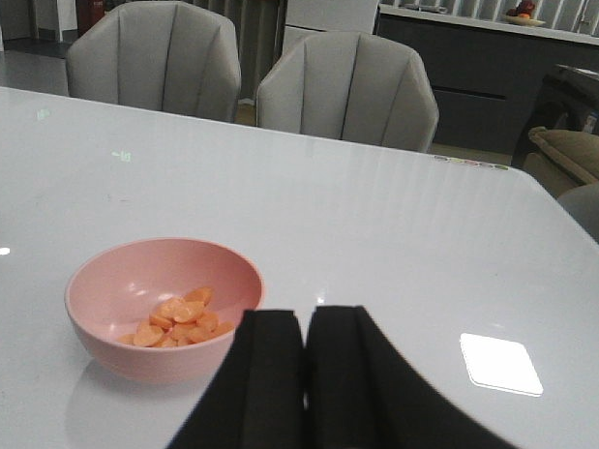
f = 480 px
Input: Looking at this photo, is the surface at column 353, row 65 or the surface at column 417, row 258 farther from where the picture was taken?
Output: the surface at column 353, row 65
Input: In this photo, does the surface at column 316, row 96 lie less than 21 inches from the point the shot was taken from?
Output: no
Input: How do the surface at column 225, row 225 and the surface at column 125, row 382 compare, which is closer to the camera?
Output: the surface at column 125, row 382
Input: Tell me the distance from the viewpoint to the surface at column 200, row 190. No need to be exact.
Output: around 25 inches
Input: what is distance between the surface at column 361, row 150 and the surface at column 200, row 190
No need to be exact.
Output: around 14 inches
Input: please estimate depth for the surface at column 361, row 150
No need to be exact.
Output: around 34 inches
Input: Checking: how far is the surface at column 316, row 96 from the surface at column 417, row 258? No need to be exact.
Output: around 34 inches
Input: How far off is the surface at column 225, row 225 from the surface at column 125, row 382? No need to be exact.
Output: around 10 inches
